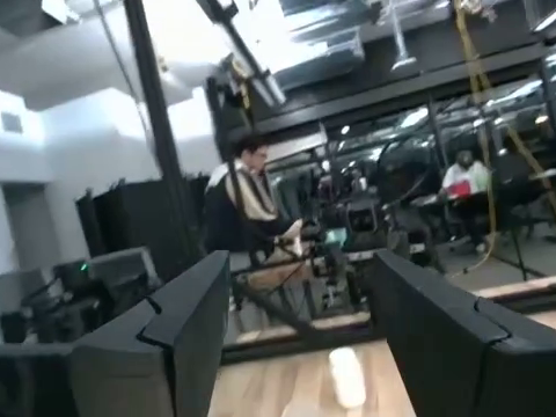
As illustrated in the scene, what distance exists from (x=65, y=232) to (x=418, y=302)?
4211 millimetres

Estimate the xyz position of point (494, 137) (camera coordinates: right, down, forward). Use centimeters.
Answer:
(217.9, -71.9, 379.5)

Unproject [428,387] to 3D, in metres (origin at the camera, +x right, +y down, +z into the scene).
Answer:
(0.031, 0.037, 0.077)

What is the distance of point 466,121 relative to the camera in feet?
12.364

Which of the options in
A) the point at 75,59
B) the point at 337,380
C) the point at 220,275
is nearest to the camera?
the point at 220,275

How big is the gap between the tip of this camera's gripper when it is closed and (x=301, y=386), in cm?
57.9

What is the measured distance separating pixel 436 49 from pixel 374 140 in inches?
41.06

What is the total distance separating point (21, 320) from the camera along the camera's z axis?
2.425ft

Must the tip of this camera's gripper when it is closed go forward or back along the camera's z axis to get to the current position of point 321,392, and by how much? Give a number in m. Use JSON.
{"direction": "forward", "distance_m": 0.478}

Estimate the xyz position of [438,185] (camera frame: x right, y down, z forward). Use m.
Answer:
(1.609, -0.227, 3.785)

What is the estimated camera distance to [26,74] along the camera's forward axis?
10.826ft

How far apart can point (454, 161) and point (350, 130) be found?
110.3 cm

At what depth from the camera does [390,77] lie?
366.1 cm

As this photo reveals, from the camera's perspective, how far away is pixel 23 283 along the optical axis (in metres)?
2.726

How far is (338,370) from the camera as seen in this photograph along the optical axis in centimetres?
52.8

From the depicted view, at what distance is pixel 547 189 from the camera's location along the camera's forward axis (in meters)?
3.783

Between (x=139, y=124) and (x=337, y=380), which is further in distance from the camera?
(x=139, y=124)

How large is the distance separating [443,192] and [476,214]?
40.4 cm

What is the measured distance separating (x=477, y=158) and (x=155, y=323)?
428.0cm

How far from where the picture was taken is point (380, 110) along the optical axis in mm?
3744

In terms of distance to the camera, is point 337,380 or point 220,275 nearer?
point 220,275

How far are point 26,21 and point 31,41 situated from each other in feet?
0.923

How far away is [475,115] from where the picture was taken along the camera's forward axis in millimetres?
3770

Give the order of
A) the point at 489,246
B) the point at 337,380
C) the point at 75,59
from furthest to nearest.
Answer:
the point at 489,246
the point at 75,59
the point at 337,380

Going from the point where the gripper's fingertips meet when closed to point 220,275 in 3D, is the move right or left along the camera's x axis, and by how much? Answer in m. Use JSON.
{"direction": "left", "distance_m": 0.024}

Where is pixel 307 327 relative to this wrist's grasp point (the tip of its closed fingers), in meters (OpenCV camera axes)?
(0.050, 0.220, 0.649)
